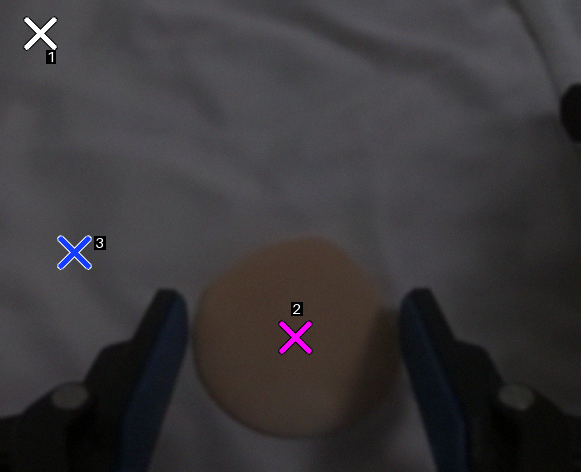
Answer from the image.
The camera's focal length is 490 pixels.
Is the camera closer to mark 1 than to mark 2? no
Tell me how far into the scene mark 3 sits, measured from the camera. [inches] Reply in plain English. Its depth is about 5.0 inches.
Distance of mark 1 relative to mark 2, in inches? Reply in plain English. Just about 5.3 inches.
